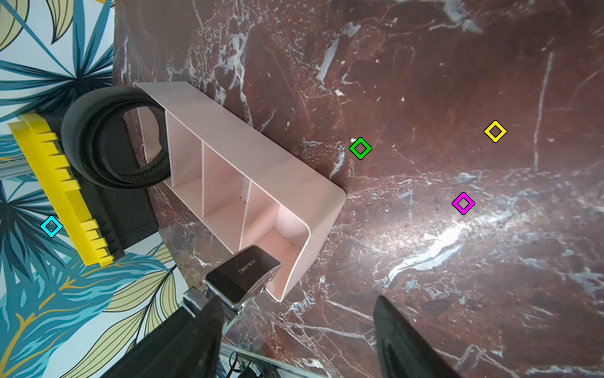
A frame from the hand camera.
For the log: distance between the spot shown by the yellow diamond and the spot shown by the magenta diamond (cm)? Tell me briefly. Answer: Roughly 5.0 cm in a straight line.
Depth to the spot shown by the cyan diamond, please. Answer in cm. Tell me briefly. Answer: Approximately 61.4 cm.
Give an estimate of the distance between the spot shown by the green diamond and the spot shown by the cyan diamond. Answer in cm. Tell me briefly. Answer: Best guess: 89.0 cm.
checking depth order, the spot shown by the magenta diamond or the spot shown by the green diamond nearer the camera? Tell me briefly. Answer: The spot shown by the magenta diamond is closer.
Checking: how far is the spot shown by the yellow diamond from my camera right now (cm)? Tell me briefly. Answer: Somewhere near 13.5 cm.
